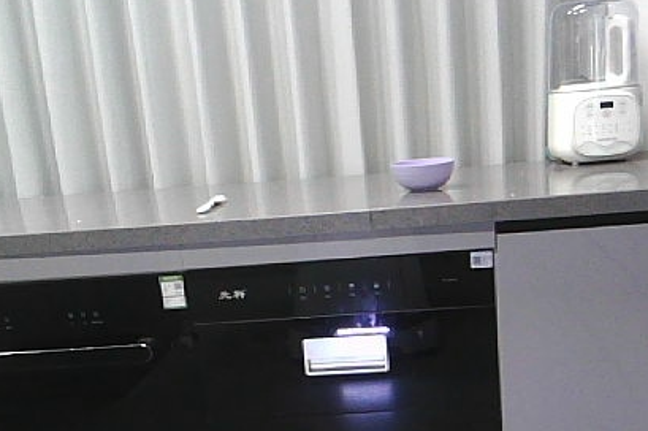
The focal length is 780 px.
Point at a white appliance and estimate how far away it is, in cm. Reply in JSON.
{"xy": [593, 124], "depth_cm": 175.8}
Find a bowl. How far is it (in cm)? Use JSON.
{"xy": [423, 175], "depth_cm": 155.3}
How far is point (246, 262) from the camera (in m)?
1.463
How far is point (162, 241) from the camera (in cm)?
145.5
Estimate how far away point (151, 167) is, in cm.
206.5
